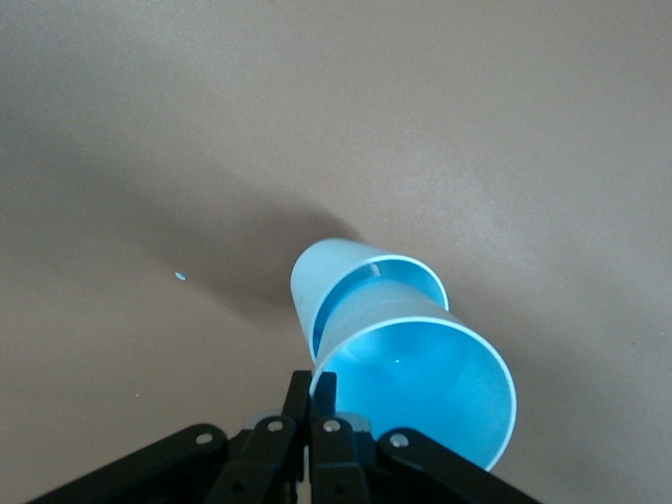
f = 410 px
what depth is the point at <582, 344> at The distance from the camera to the point at <582, 344> is 317 millimetres.
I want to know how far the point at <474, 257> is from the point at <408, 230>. distance from the point at <474, 257> to the point at <408, 230> is roughly 53 millimetres
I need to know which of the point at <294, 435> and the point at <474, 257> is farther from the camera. Comparing the point at <294, 435> with the point at <474, 257>, the object at greater depth is the point at <474, 257>.
